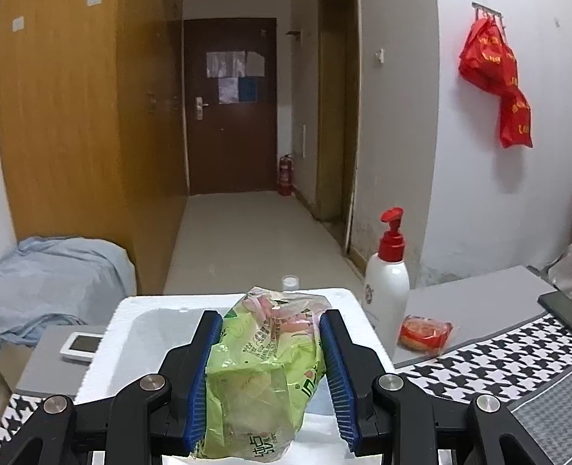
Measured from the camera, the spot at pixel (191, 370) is 8 cm away.
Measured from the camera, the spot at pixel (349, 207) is 223 cm away.
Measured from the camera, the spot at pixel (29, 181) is 107 cm away.
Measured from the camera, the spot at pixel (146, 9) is 136 cm away.
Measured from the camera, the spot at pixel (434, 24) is 109 cm away.
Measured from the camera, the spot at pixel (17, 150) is 100 cm away.
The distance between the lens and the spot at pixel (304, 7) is 269 cm.
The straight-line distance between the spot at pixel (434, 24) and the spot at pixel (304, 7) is 212 cm.
